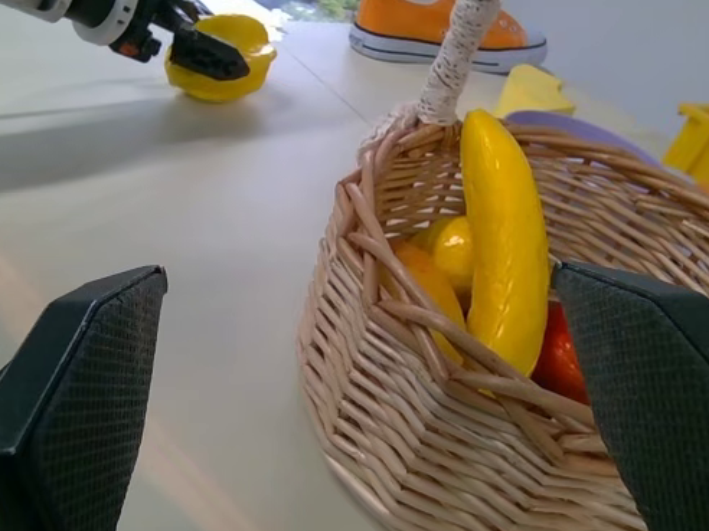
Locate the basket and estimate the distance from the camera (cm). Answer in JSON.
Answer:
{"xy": [487, 478], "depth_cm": 16.8}

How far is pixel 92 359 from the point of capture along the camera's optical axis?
6.7 centimetres

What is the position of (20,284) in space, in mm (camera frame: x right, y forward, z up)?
(-164, 266, -9)

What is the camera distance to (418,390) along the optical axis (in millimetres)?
170

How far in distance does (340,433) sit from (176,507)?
0.066 m

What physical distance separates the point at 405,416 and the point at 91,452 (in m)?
0.125

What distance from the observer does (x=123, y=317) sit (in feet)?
0.255

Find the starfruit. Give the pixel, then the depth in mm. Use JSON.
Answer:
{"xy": [231, 36], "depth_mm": 479}

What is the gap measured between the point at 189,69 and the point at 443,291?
29.9cm

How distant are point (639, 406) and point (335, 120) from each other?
48.0cm

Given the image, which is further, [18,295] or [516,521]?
[18,295]

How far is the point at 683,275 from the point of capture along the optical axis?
0.280m

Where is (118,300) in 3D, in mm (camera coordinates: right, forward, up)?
(-33, 78, -5)

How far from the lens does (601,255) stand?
1.010 ft

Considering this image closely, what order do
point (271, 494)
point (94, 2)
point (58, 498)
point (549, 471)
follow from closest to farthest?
point (58, 498) < point (549, 471) < point (271, 494) < point (94, 2)

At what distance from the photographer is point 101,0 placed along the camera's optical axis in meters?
0.356

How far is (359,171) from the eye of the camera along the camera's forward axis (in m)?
0.228

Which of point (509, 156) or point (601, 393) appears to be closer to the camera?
point (601, 393)

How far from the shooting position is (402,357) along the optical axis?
17.6cm
